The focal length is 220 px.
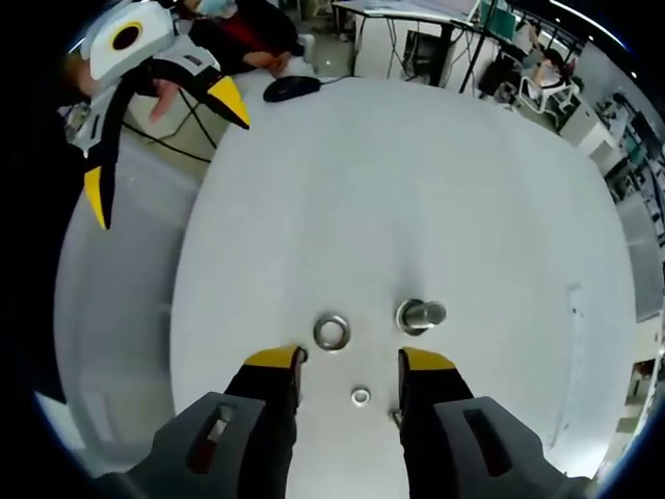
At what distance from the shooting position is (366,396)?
0.592ft

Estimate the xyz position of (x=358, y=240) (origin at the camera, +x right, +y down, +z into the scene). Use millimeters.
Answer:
(20, -14, 233)

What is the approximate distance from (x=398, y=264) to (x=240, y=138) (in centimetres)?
30.6

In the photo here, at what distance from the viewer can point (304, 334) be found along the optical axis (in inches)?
7.96

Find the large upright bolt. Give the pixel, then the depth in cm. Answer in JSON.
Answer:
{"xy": [418, 315], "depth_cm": 15.6}

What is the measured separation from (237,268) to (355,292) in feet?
0.43

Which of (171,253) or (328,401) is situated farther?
(171,253)

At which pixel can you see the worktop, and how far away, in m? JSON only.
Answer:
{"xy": [416, 156], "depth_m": 0.273}

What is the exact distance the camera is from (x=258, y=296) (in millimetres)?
215

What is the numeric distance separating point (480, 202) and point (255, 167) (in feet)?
1.02

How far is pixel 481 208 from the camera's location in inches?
9.67

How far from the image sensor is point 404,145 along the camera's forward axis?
28.1 cm

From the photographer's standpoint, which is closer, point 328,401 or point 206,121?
point 328,401

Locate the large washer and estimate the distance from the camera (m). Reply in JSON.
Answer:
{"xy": [330, 331], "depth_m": 0.203}

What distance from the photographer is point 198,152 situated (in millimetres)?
1294

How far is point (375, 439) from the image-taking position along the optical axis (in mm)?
163

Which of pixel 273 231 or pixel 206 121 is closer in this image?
pixel 273 231

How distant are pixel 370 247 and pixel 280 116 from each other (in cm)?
27.2

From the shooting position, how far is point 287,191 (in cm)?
25.6

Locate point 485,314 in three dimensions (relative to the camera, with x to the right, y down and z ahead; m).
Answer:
(0.163, 0.068, 0.202)
